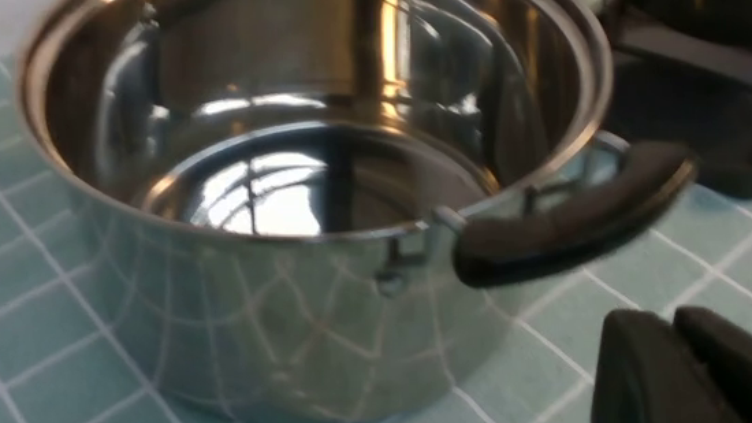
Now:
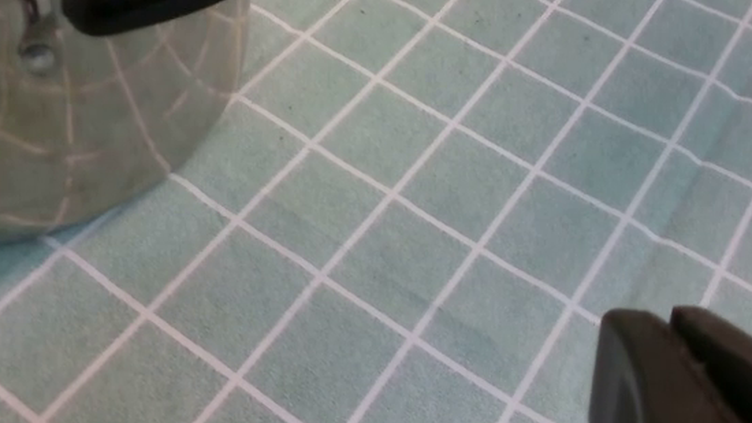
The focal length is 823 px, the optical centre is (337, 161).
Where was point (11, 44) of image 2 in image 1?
[372, 270]
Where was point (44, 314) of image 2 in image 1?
out of view
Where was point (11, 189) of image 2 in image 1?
[333, 385]
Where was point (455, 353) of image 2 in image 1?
out of view
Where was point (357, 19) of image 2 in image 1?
[637, 260]
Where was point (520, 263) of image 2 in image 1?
out of view
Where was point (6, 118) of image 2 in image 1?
[349, 326]
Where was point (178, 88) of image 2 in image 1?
[483, 314]
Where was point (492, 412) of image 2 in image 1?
out of view
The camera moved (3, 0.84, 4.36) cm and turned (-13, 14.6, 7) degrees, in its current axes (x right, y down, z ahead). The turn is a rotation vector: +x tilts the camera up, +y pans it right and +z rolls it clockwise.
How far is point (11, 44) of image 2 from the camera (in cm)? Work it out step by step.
Match in image 1: (372, 270)
Lens distortion: small
Without the rotation = (372, 270) rotated by (13, -14.6, -7) degrees = (161, 90)
Disparity in x = 161 - 11 = 150 px
Pixels from centre = 161 - 337 = -176 px
Depth = (focal length * move right - pixels from centre * move ahead) / disparity = (823 * 3 - (-176) * 4.36) / 150 = (2469 - (-767.36)) / 150 = 3236.36 / 150 = 21.6 cm
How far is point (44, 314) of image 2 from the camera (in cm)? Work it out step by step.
Match in image 1: out of view, so can't triangulate
Estimated depth ≈ 30.0 cm
